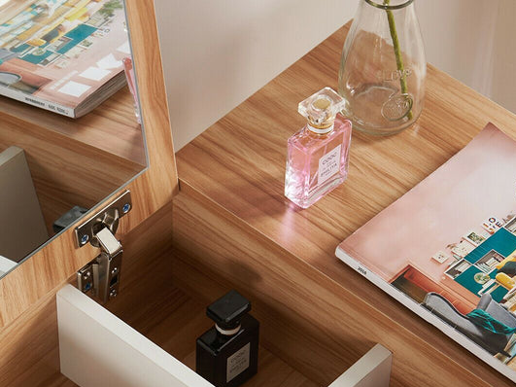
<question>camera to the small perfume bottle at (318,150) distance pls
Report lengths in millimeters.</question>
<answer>1433 millimeters</answer>
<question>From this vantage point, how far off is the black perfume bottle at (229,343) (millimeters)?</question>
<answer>1423 millimeters</answer>
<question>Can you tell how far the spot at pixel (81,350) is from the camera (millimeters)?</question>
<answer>1439 millimeters</answer>
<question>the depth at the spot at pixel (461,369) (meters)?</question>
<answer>1.347 meters</answer>
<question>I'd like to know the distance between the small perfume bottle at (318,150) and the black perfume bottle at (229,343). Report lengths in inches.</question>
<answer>6.6 inches</answer>
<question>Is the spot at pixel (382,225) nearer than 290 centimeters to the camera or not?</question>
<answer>yes</answer>
